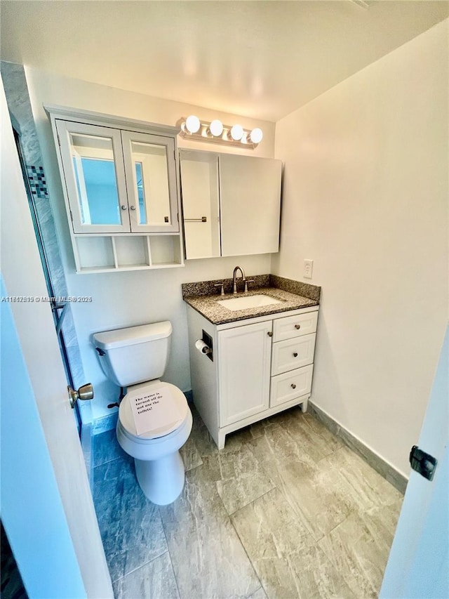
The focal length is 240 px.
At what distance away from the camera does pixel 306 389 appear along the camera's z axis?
1.79m

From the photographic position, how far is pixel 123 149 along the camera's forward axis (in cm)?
130

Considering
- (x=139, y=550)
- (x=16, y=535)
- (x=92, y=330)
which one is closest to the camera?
(x=16, y=535)

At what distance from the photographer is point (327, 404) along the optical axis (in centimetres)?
170

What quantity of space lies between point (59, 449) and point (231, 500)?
1.13 m

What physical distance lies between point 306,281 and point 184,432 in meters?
1.25

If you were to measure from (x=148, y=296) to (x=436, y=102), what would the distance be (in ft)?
5.74

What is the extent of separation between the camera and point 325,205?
1.51 metres

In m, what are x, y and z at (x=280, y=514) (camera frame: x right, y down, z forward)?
(0.28, 1.07, 1.19)

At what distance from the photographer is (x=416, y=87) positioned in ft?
3.38

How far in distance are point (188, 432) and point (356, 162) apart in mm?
1703

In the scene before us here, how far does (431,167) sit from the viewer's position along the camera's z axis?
1.02 meters

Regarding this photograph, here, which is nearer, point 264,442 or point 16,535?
point 16,535

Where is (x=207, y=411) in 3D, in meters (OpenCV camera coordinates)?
(-0.12, 0.77, 1.66)

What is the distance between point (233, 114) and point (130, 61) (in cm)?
74

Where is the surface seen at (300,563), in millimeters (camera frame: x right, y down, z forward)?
(322, 1114, 1011)

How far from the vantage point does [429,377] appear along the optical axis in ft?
3.72

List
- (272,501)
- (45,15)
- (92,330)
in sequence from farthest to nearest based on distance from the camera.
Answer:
(92,330) → (272,501) → (45,15)

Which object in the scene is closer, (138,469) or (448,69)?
(448,69)

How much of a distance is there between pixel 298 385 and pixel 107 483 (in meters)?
1.33

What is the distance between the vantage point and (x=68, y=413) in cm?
68

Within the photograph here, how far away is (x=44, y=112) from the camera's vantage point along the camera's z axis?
4.04 ft
